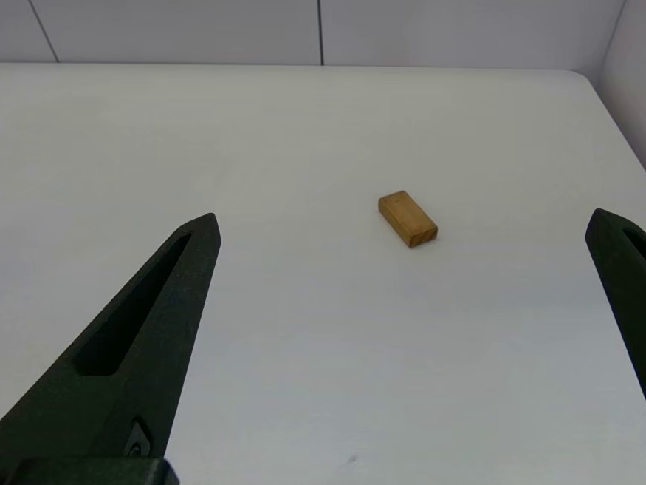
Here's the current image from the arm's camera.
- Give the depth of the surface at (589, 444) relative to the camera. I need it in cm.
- The depth is 28.5 cm.
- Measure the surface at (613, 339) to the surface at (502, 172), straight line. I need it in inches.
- About 8.5 in, straight-line.
